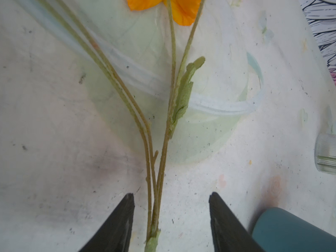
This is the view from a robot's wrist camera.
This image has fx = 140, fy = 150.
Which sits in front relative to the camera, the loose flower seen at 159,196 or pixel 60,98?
Pixel 60,98.
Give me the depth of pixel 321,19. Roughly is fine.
29 centimeters.
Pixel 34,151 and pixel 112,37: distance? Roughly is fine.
9 centimeters.
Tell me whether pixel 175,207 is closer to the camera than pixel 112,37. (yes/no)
No.
